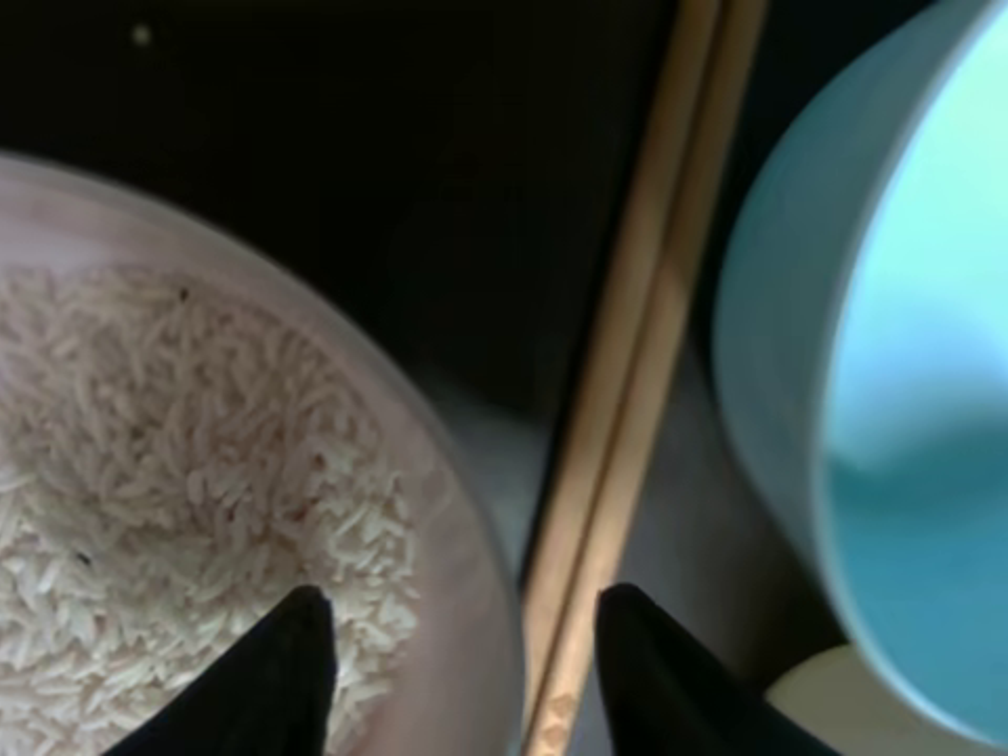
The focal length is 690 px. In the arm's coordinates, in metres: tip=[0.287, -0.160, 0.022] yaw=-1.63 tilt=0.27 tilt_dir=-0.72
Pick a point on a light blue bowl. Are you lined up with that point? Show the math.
Light blue bowl: at (922, 305)
Spot straight below the gripper: (434, 555)
Offset right in the image ≈ 0.093 m
Offset up in the image ≈ 0.040 m
Image right, in the arm's axes = (cos(yaw), sin(yaw)) = (cos(-1.63), sin(-1.63)) = (-0.059, -0.998)
Image up, in the arm's axes = (-sin(yaw), cos(yaw)) = (0.998, -0.059)
Move = offset right × image right + offset up × image up = 0.093 × (-0.059, -0.998) + 0.040 × (0.998, -0.059) = (0.034, -0.095) m
New position = tip + move = (0.287, -0.160) + (0.034, -0.095) = (0.321, -0.255) m
Distance to move = √(0.034² + (-0.095)²) = 0.101 m
Lined up (within 0.02 m)? 0.101 ≥ 0.02, so no
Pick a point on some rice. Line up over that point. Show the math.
Rice: at (59, 521)
Spot straight below the gripper: (434, 555)
Offset right in the image ≈ -0.057 m
Offset up in the image ≈ 0.009 m
Image right, in the arm's axes = (cos(yaw), sin(yaw)) = (cos(-1.63), sin(-1.63)) = (-0.059, -0.998)
Image up, in the arm's axes = (-sin(yaw), cos(yaw)) = (0.998, -0.059)
Move = offset right × image right + offset up × image up = -0.057 × (-0.059, -0.998) + 0.009 × (0.998, -0.059) = (0.012, 0.056) m
New position = tip + move = (0.287, -0.160) + (0.012, 0.056) = (0.299, -0.104) m
Distance to move = √(0.012² + 0.056²) = 0.057 m
Lined up already (within 0.02 m)? 0.057 ≥ 0.02, so no
